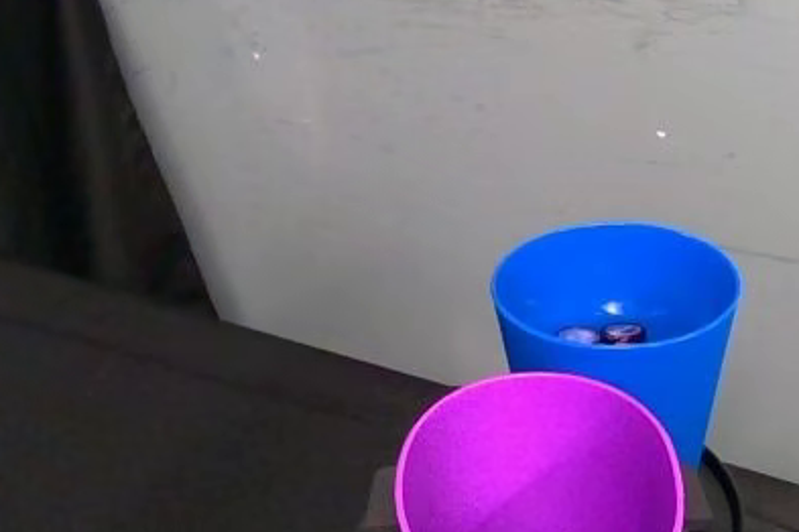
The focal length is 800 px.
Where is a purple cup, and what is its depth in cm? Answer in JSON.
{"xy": [539, 478], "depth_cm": 16.3}
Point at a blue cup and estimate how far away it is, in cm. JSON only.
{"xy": [596, 275], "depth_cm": 23.9}
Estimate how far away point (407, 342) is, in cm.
89.8
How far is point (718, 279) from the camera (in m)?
0.214
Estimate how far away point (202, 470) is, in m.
0.406
